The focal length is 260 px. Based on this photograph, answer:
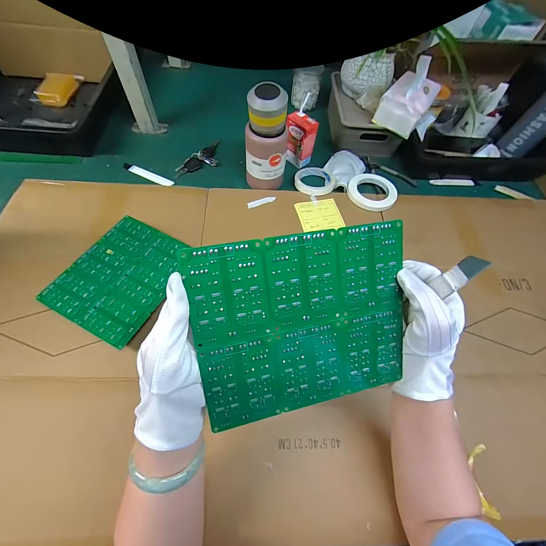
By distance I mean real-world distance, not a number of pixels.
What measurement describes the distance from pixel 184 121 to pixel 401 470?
886 mm

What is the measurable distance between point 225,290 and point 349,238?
0.123 metres

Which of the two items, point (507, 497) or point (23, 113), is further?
point (23, 113)

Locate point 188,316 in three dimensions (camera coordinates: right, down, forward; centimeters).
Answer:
(-7.0, 3.6, 21.7)

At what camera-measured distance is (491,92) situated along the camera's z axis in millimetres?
646

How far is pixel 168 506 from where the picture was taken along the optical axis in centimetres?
25.5

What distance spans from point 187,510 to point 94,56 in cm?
115.8

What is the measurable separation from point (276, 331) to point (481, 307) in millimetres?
507

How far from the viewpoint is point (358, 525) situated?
0.336 metres

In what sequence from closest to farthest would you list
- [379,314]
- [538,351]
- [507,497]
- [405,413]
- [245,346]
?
[245,346], [379,314], [405,413], [507,497], [538,351]

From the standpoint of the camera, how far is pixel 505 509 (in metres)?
0.420

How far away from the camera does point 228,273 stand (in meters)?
0.224

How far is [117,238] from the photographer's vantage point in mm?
498

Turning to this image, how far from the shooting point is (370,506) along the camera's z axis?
0.350 metres

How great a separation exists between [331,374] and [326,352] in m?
0.027

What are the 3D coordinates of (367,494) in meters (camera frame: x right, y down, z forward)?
(0.128, 0.300, 0.358)

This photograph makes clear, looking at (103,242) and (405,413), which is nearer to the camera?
(405,413)

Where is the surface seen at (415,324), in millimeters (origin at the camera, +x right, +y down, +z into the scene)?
(138, 50, 257)

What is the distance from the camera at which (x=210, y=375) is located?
237 millimetres

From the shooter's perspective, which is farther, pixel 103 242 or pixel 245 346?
pixel 103 242

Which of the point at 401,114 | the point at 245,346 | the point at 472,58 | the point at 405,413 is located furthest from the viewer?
the point at 472,58

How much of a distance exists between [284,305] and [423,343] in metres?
0.139

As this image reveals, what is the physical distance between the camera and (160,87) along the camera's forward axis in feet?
2.661
